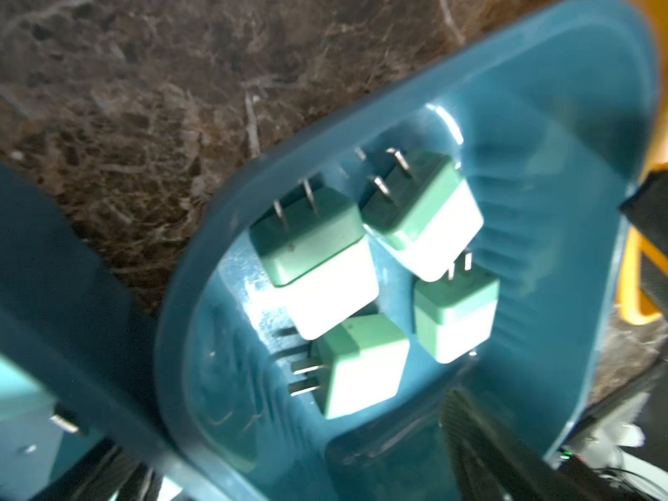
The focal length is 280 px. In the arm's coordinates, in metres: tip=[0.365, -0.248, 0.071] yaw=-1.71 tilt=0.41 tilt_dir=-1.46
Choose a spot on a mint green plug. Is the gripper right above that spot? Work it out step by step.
Mint green plug: pixel (362, 350)
Spot straight below the gripper: (266, 319)
Offset right in the image ~ 0.040 m
Offset up in the image ~ -0.013 m
Image right, in the arm's axes = (cos(yaw), sin(yaw)) = (cos(-1.71), sin(-1.71)) = (-0.139, -0.990)
Image up, in the arm's axes = (-sin(yaw), cos(yaw)) = (0.990, -0.139)
Move = offset right * image right + offset up * image up = 0.040 * (-0.139, -0.990) + (-0.013) * (0.990, -0.139) = (-0.018, -0.038) m
Target = tip + move = (0.365, -0.248) + (-0.018, -0.038) = (0.347, -0.286) m
Length of the move = sqrt((-0.018)**2 + (-0.038)**2) = 0.042 m
Lined up (within 0.02 m)? 0.042 >= 0.02, so no
